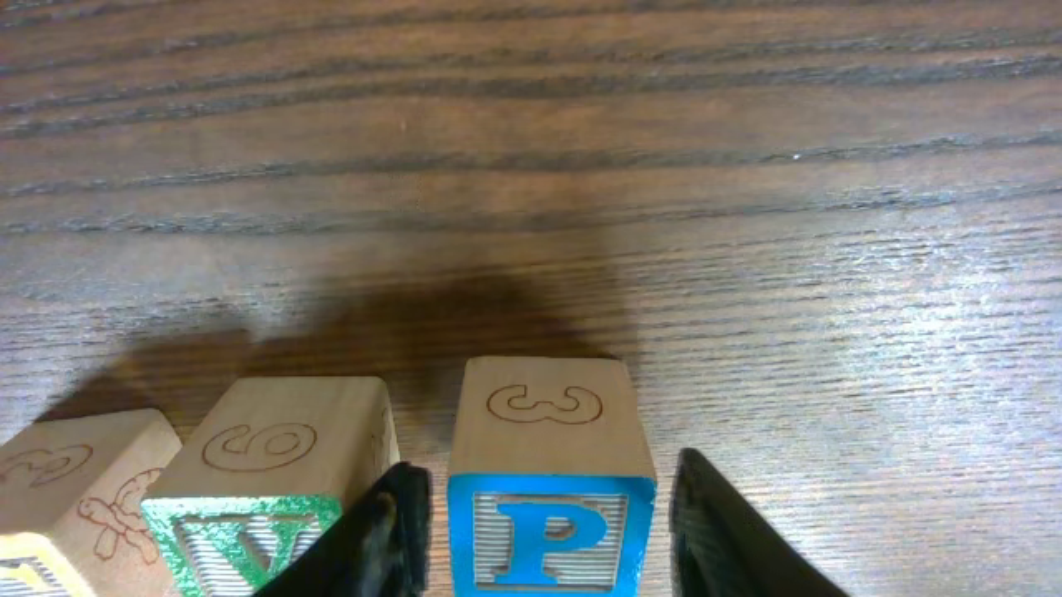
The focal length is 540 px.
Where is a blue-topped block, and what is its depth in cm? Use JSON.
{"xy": [551, 495], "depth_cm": 7.6}
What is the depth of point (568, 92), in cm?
8.1
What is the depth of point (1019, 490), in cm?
11.9
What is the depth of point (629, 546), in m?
0.08
